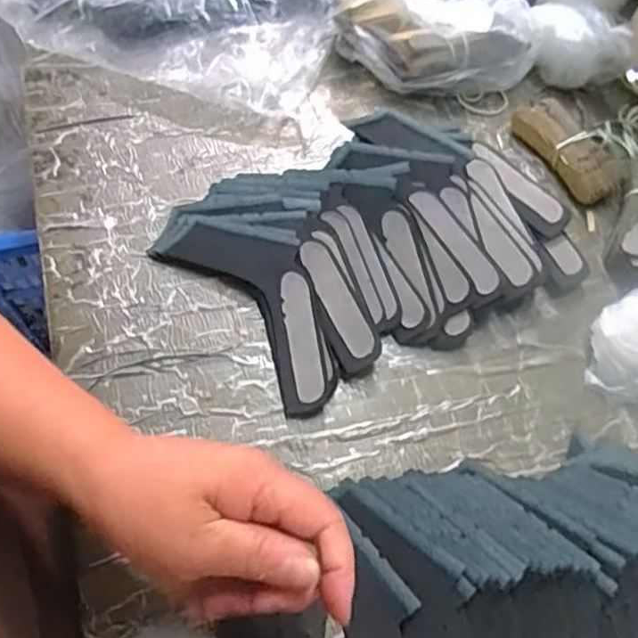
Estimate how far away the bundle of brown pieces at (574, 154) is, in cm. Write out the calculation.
Opposite edges: (522, 105), (610, 198)
True span ~ 9.5 cm
Span in pixels = sqrt((610 - 522)**2 + (198 - 105)**2) = 128 px
Focal length ~ 670 px
Depth = focal length * true span / span in pixels = 670 * 9.5 / 128 = 49.7 cm
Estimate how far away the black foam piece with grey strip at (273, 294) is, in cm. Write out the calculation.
Opposite edges: (174, 212), (332, 395)
True span ~ 15.8 cm
Span in pixels = sqrt((332 - 174)**2 + (395 - 212)**2) = 242 px
Depth = focal length * true span / span in pixels = 670 * 15.8 / 242 = 43.7 cm
